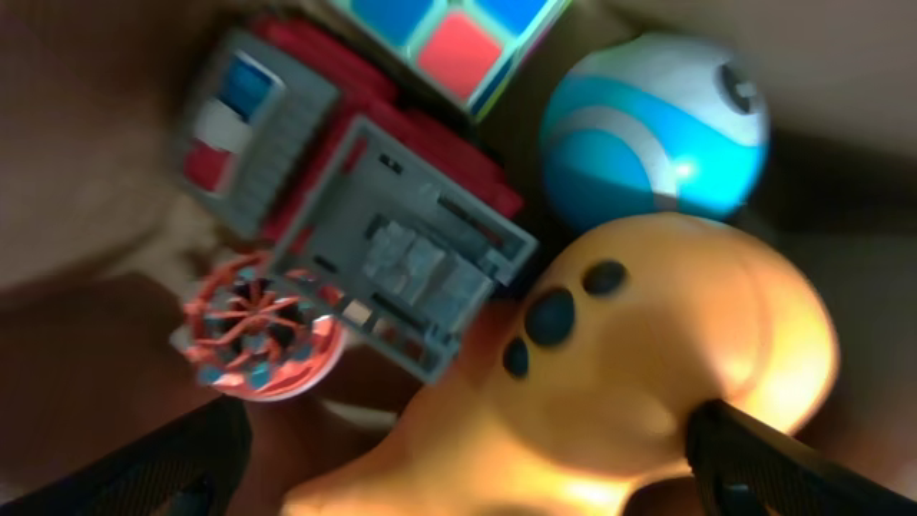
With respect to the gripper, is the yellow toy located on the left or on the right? Right
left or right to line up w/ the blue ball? Right
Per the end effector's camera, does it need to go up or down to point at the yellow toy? Up
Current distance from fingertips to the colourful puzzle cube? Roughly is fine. 8 centimetres
